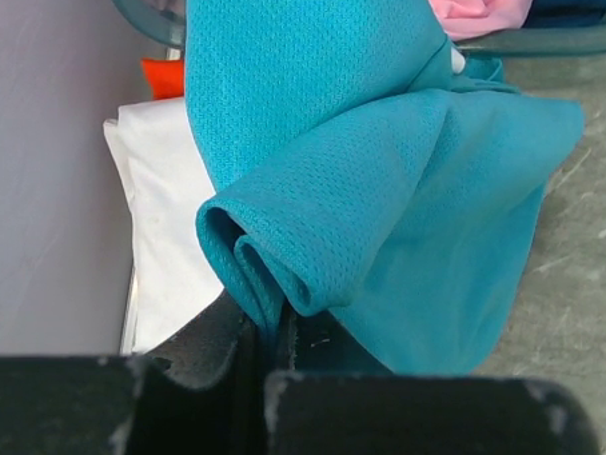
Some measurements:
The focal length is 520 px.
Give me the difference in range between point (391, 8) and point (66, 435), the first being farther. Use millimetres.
101 millimeters
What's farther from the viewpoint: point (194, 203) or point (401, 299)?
point (194, 203)
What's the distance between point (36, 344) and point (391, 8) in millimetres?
361 millimeters
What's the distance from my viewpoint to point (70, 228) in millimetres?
387 millimeters
